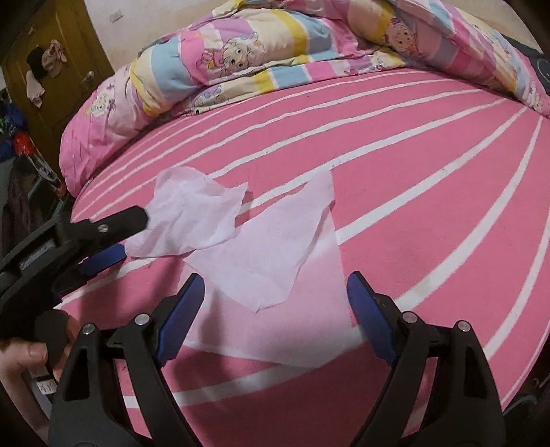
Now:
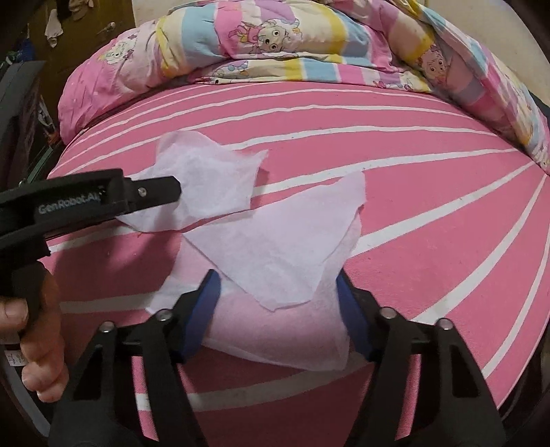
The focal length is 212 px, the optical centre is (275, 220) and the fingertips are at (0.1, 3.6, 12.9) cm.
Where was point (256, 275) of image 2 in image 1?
[240, 283]
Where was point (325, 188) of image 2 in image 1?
[293, 196]
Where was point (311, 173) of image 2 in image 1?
[284, 183]
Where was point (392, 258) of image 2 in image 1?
[366, 246]
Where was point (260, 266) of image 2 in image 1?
[242, 275]
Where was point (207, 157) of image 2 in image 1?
[196, 187]
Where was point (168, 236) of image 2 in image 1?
[172, 263]
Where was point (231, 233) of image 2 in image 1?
[219, 251]
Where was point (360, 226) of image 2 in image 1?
[332, 222]
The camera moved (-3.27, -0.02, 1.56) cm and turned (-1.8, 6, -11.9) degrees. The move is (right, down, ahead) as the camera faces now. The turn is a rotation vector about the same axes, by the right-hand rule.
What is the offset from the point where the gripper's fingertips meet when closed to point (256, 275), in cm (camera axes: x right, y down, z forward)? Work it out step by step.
Match in image 1: (240, 283)
Lens distortion: small
Without the rotation = (240, 283) rotated by (1.8, -6, 11.9) degrees = (205, 266)
Shift in x = 205 − 256 = -51 px
Pixels from centre = 205 − 275 = -70 px
Depth = (focal length × move right − pixels from centre × move ahead) / shift = (212 × (-3.27) − (-70) × 1.56) / (-51) = (-693.24 − (-109.2)) / (-51) = -584.04 / (-51) = 11.5 cm
Right of the camera = (x − centre x) × depth / focal length = (256 − 275) × 11.5 / 212 = -1.0 cm
Down from the camera = (y − centre y) × depth / focal length = (275 − 220) × 11.5 / 212 = 3.0 cm
From the fingertips = (right, down, depth) − fingertips = (-1.0, 3.0, 11.5) − (0.1, 3.6, 12.9) = (-1.1, -0.6, -1.4) cm
Is that point where the fingertips would close? yes
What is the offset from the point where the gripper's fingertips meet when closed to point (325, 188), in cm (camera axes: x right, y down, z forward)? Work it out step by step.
Match in image 1: (293, 196)
Lens distortion: small
Without the rotation = (293, 196) rotated by (1.8, -6, 11.9) degrees = (276, 191)
Shift in x = 276 − 325 = -49 px
Pixels from centre = 276 − 275 = 1 px
Depth = (focal length × move right − pixels from centre × move ahead) / shift = (212 × (-3.27) − 1 × 1.56) / (-49) = (-693.24 − 1.56) / (-49) = -694.8 / (-49) = 14.2 cm
Right of the camera = (x − centre x) × depth / focal length = (325 − 275) × 14.2 / 212 = 3.3 cm
Down from the camera = (y − centre y) × depth / focal length = (188 − 220) × 14.2 / 212 = -2.1 cm
From the fingertips = (right, down, depth) − fingertips = (3.3, -2.1, 14.2) − (0.1, 3.6, 12.9) = (3.2, -5.7, 1.3) cm
Is that point where the fingertips would close? no
